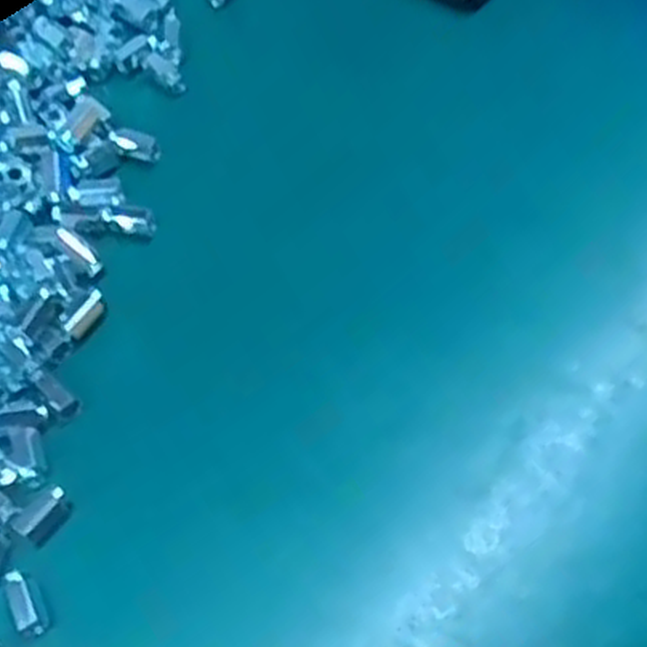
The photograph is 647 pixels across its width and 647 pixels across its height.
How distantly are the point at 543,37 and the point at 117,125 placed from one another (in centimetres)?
20.5

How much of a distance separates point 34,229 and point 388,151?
0.159 m

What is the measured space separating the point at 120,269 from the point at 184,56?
0.401 ft

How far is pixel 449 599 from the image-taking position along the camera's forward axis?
31.9 centimetres

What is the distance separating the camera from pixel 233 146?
448 millimetres

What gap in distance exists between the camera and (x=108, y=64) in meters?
0.464

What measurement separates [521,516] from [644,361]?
0.268 ft

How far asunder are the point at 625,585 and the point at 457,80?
0.841 feet

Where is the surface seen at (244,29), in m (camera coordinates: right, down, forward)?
(-0.038, -0.140, 0.480)

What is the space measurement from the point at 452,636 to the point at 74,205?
0.780 ft

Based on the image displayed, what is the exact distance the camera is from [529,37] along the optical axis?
474 mm

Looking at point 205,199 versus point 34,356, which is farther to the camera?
point 205,199

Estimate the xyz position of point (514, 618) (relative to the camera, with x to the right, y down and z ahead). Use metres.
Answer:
(0.065, 0.100, 0.317)

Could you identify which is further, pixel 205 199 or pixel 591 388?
pixel 205 199

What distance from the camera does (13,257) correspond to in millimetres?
395

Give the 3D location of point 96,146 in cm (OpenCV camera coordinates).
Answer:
(-9.9, -7.7, 43.4)

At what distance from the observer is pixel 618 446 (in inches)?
13.46

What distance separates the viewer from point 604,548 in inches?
12.76

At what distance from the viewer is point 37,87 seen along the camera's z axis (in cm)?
44.9

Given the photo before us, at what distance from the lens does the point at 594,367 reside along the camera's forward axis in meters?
0.372
